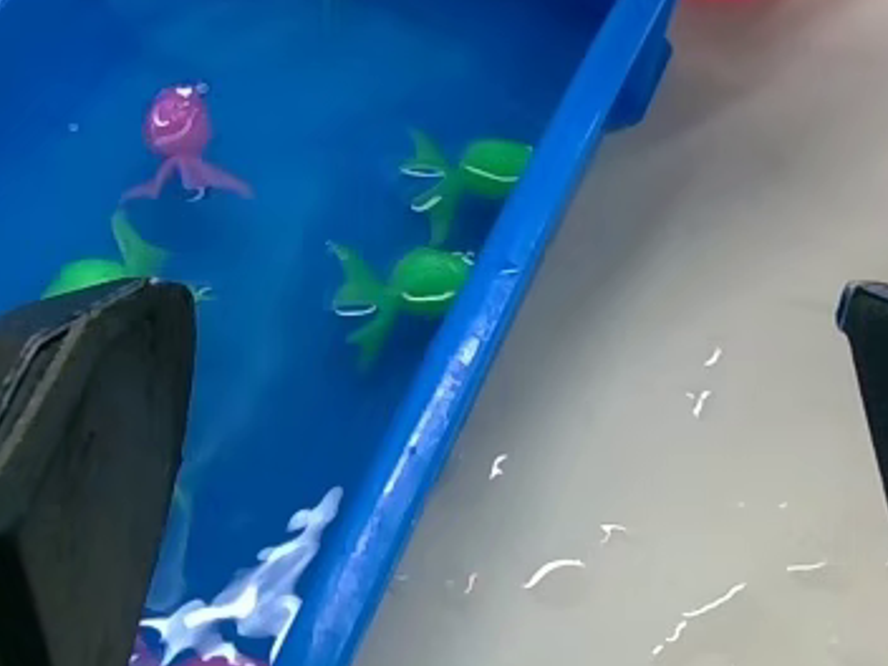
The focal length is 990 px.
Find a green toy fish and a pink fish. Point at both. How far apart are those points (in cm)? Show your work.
Green toy fish: at (129, 253), depth ≈ 25.4 cm
Pink fish: at (175, 122), depth ≈ 26.0 cm
Gap in the image plane ≈ 3.7 cm
Depth gap = 26.0 − 25.4 = 0.6 cm
Straight-line distance = √(gap in the image plane² + depth gap²) = √(3.7² + 0.6²) = 3.7 cm
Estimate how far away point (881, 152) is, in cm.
33.9
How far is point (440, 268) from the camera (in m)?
0.253
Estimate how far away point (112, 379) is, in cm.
7.3
